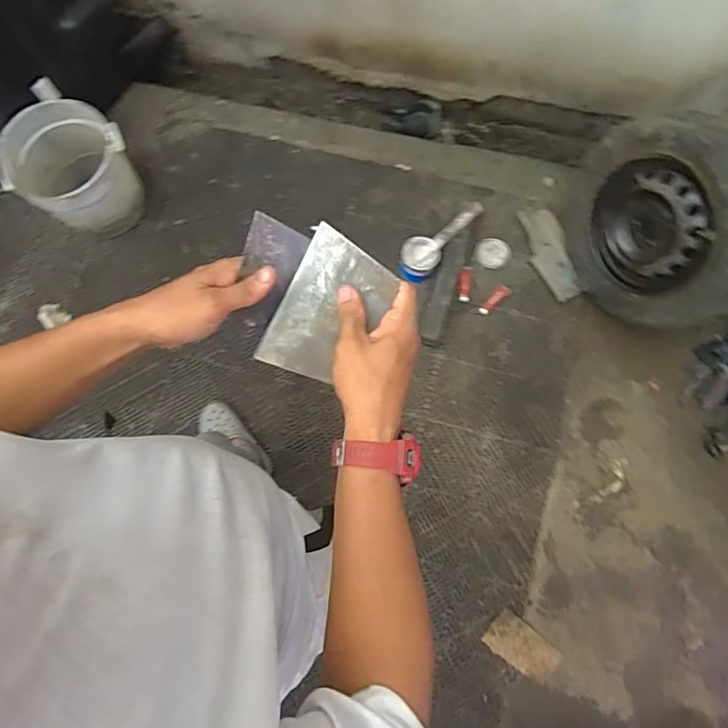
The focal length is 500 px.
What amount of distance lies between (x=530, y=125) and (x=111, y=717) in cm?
209.0

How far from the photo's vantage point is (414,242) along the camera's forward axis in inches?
61.13

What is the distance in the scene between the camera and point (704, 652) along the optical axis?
4.683 feet

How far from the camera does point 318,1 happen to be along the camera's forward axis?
1.581m

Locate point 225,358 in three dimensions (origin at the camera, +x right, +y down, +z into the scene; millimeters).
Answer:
(-440, -17, 1599)

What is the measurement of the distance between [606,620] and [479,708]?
0.438 meters

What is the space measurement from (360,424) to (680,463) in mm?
1485

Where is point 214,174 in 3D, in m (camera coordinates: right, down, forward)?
(-0.512, -0.650, 1.733)

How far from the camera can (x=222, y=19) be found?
1.722 meters

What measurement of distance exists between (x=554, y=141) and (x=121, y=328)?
1.926 meters

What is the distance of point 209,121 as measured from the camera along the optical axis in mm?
1767

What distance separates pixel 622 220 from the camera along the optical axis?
142.3 cm

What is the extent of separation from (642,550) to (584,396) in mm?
469

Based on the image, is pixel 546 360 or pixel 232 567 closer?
pixel 232 567

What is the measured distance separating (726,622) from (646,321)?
2.906 ft

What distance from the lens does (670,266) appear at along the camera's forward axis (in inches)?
52.73

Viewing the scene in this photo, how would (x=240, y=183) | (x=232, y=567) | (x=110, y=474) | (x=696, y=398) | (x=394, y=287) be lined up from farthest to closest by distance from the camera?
(x=240, y=183)
(x=696, y=398)
(x=394, y=287)
(x=110, y=474)
(x=232, y=567)

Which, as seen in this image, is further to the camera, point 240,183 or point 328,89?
point 328,89

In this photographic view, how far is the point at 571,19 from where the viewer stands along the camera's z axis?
4.799 ft

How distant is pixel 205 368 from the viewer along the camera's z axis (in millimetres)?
1602

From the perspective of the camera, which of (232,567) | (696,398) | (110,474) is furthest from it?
(696,398)

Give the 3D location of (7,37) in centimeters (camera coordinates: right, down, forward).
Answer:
(-96.5, -88.4, 136.6)

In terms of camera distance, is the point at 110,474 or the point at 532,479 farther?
the point at 532,479
